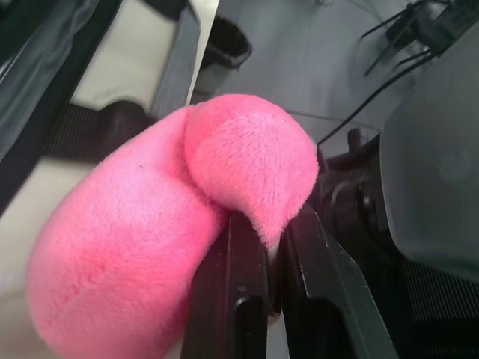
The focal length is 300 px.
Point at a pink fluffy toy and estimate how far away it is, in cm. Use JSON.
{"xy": [120, 250], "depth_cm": 6.4}
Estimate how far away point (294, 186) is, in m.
0.074
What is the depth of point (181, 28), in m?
0.198
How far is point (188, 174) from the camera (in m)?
0.078
